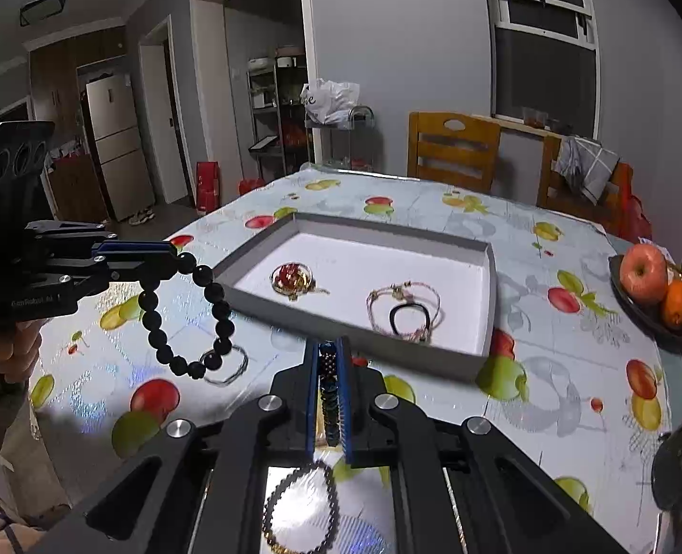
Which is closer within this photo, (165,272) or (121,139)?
(165,272)

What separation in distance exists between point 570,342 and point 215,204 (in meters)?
2.514

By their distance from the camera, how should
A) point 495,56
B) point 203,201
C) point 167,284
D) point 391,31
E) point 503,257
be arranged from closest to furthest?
1. point 167,284
2. point 503,257
3. point 495,56
4. point 391,31
5. point 203,201

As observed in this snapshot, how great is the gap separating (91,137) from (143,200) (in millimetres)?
1085

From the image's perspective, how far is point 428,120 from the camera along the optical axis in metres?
1.126

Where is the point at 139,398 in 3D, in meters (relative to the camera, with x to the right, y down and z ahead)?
(-0.186, 0.114, 0.210)

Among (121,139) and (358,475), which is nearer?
(358,475)

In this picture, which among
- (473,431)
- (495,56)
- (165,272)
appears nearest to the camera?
(473,431)

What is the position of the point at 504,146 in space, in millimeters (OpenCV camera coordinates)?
(744, -581, 1086)

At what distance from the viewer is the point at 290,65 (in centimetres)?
209.2

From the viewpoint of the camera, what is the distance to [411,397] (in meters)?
0.221

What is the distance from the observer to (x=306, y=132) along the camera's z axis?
2.566 meters

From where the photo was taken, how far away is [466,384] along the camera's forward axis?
22.5 cm

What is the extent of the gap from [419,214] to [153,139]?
3.359 meters

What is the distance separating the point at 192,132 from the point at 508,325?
2.719m

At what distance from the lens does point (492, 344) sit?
0.259 meters

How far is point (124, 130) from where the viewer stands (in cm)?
235.6

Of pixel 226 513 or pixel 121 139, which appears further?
pixel 121 139

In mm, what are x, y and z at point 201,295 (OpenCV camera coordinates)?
(-173, 23, 338)

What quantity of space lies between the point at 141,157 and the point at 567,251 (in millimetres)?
3820

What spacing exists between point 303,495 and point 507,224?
0.521 m

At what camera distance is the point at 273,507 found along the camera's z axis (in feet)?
0.479

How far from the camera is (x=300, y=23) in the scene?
7.539 ft
